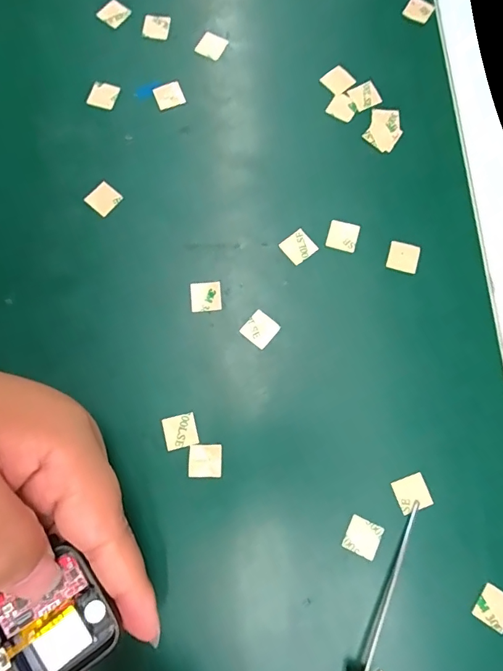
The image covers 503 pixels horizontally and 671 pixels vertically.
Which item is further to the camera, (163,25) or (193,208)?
(163,25)

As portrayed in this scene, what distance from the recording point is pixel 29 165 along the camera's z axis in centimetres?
24.9

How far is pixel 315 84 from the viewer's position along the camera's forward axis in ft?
0.851

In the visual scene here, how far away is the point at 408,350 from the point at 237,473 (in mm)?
103

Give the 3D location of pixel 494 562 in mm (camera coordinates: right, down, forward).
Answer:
(110, 103, 199)

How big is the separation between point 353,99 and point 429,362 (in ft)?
0.512

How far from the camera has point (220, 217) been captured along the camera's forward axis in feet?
0.792

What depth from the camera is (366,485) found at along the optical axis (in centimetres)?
20.8

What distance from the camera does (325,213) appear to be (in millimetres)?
240

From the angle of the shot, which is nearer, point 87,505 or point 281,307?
point 87,505

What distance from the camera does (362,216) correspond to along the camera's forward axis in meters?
0.240

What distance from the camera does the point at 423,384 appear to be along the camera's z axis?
217 millimetres

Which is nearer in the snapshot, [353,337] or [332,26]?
[353,337]

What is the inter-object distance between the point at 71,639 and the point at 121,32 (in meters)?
0.313

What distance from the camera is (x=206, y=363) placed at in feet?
0.729

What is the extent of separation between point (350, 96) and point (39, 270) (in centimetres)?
19.9

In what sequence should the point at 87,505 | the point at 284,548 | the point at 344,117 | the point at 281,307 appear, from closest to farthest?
the point at 87,505 → the point at 284,548 → the point at 281,307 → the point at 344,117

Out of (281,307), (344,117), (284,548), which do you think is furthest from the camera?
(344,117)

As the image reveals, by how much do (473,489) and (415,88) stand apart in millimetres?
221

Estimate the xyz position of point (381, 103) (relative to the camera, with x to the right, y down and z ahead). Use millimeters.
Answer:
(74, -132, 255)

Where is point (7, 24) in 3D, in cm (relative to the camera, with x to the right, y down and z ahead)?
(-15.1, -19.1, 27.7)

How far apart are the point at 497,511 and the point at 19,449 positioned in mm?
205

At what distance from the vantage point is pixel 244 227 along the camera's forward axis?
9.41 inches
